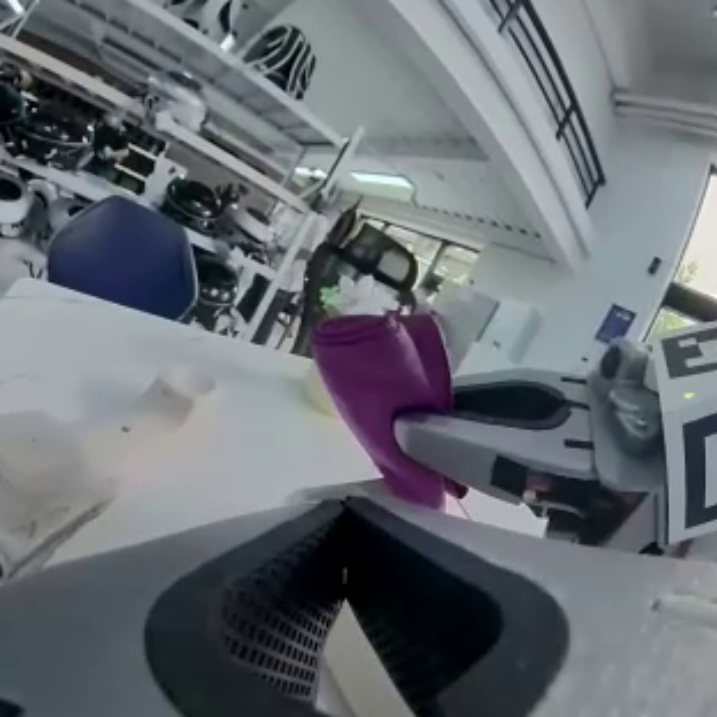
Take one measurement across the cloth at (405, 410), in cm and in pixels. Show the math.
Physical size ≈ 6.3 cm
Opposite edges: (343, 418), (450, 406)
Size in pixels = √((450 − 343)² + (418 − 406)²) = 108 px
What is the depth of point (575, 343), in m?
3.403
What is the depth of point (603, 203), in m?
3.519
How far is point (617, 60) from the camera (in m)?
2.882
